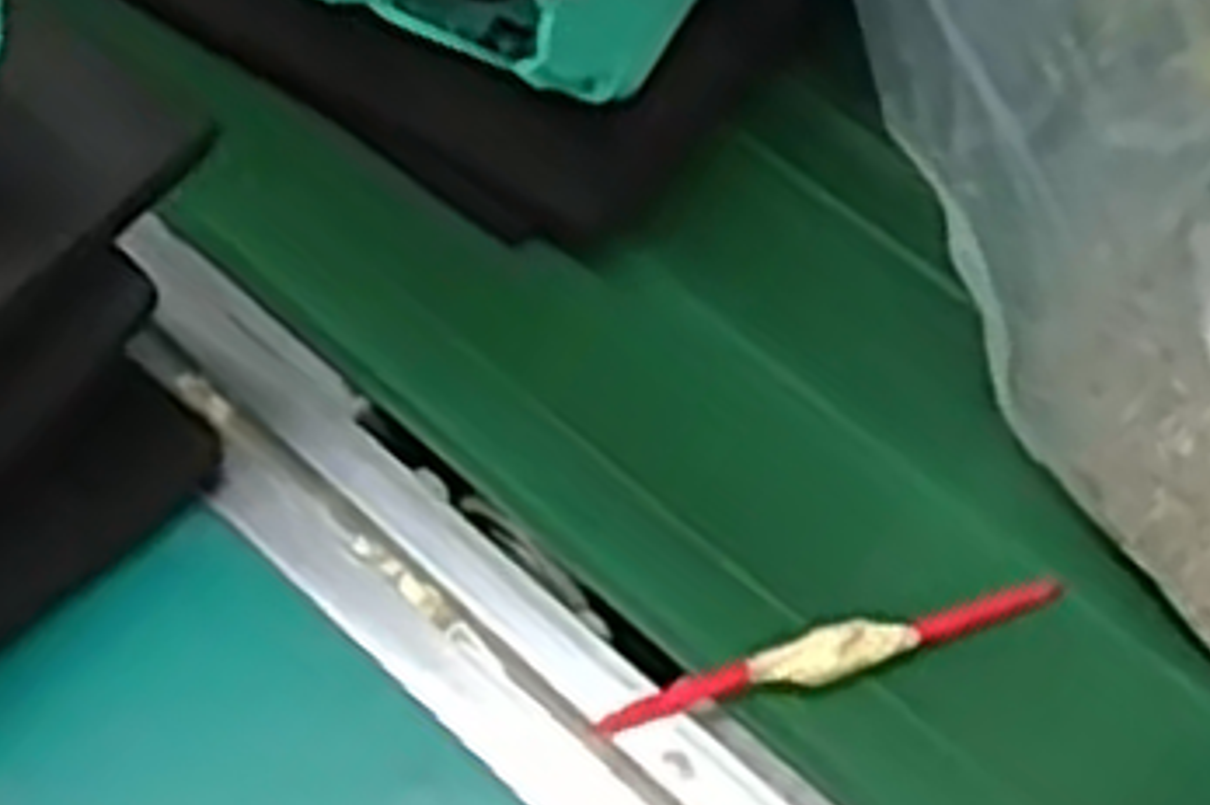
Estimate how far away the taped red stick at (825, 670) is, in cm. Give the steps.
Endpoints: (595, 723), (1061, 588)
Physical span: about 10.6 cm
Span in pixels = sqrt((1061 - 595)^2 + (723 - 588)^2) = 485 px
Focal length: about 2200 px
Depth = focal length * physical span / span in pixels = 2200 * 10.6 / 485 = 48.1 cm
